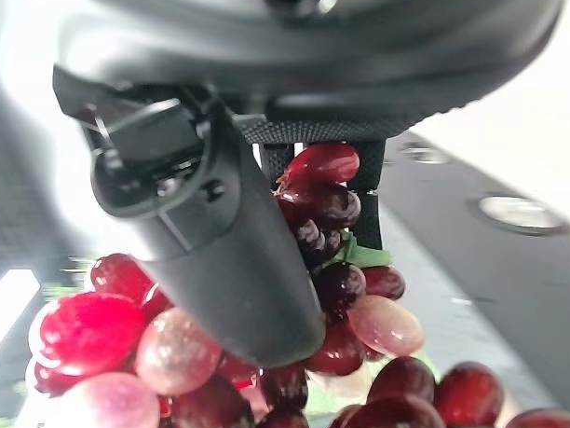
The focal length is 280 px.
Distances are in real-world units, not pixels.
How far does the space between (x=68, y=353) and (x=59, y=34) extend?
7.3 centimetres

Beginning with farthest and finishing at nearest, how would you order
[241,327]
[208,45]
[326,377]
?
[326,377]
[241,327]
[208,45]

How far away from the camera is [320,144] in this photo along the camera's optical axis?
109 mm

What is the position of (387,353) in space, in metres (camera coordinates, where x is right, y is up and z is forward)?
(0.039, -0.053, 0.103)

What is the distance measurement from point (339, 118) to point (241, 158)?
0.087 feet

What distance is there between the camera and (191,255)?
0.059m

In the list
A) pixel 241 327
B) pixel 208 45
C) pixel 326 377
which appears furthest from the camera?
pixel 326 377

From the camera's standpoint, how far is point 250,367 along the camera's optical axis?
0.293 ft

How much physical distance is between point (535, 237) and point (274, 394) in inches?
28.81

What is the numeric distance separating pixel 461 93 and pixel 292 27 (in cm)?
4.3

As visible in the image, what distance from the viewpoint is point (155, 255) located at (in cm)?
5.8

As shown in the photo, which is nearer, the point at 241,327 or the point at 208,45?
the point at 208,45

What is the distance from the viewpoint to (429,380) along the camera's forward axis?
3.75 inches

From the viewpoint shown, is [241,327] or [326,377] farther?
[326,377]

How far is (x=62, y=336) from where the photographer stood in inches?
2.79

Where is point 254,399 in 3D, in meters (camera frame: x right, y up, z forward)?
(-0.011, -0.064, 0.093)

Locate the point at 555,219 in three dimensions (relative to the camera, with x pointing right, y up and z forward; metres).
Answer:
(0.617, -0.013, 0.637)

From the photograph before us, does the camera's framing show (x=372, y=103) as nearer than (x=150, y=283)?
Yes

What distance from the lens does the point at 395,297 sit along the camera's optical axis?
0.128 metres

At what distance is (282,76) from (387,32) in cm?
1.8

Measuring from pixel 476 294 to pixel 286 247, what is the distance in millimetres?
547

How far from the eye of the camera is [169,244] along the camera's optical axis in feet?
0.187

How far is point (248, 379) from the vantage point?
0.093m
